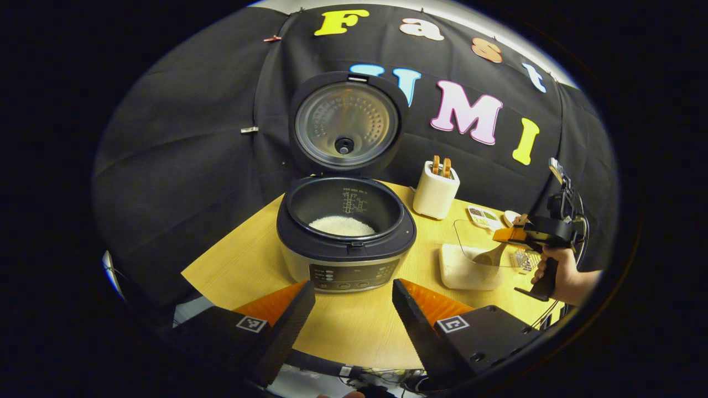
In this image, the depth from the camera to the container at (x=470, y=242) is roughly 46 cm.
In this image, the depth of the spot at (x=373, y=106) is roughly 29 cm.
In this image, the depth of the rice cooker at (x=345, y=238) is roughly 23 cm.
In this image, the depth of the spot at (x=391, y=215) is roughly 33 cm.
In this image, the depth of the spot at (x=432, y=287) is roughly 31 cm.
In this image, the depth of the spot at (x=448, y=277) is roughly 31 cm.
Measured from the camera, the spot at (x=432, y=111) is 65 cm away.
